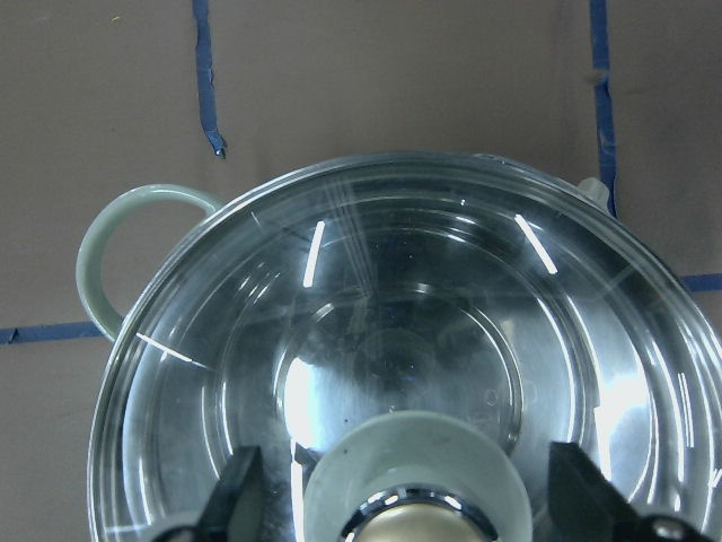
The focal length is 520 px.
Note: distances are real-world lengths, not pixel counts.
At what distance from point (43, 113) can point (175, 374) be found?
0.716 feet

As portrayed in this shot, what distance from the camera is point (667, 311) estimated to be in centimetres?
19.2

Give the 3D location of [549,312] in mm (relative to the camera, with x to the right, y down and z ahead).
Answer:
(88, 22, 253)

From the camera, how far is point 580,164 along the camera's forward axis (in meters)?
0.316

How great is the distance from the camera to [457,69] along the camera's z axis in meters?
0.317

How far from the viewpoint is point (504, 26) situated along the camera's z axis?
0.315 meters

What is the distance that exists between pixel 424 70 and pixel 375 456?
0.795 feet

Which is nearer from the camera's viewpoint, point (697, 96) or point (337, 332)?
point (337, 332)

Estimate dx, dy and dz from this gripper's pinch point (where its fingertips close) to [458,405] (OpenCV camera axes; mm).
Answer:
(39, 16, 127)

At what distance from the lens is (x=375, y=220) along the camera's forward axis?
0.227 m

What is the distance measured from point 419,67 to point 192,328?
0.679 feet

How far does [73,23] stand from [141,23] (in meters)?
0.043

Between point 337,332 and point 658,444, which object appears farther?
point 337,332

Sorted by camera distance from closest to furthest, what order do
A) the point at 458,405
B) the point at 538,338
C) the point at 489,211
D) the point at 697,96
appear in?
the point at 489,211
the point at 538,338
the point at 458,405
the point at 697,96

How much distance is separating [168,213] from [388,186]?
18.2 cm

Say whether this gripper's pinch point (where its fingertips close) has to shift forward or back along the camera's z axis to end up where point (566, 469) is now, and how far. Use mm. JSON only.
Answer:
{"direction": "back", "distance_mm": 31}

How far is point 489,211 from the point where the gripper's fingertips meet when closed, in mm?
102

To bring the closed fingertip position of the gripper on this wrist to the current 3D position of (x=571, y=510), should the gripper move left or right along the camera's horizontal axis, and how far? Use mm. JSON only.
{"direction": "right", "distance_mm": 36}

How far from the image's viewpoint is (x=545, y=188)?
7.62 inches

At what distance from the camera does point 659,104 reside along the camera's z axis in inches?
12.34

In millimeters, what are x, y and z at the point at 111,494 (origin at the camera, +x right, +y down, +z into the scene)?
(-96, 85, 195)

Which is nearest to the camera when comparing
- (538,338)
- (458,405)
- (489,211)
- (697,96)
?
(489,211)

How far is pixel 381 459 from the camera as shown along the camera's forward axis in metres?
0.154

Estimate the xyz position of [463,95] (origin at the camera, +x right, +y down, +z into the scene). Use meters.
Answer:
(0.058, -0.105, 0.318)

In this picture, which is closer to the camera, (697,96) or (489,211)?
(489,211)

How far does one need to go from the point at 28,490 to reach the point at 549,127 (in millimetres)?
404

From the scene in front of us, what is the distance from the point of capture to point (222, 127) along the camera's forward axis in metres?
0.324
